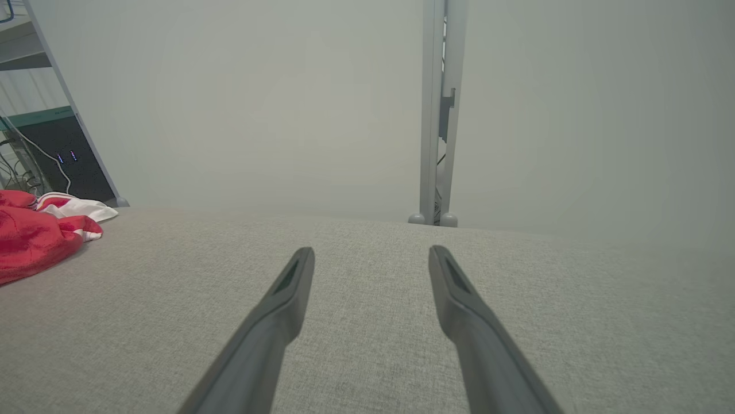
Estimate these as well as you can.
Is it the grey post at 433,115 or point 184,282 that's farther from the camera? the grey post at 433,115
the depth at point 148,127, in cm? 70.5 centimetres
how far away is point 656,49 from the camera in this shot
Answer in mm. 396 millimetres
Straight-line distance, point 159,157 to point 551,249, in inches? 34.8 inches
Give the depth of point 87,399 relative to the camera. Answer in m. 0.166 metres
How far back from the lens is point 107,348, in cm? 19.8 centimetres
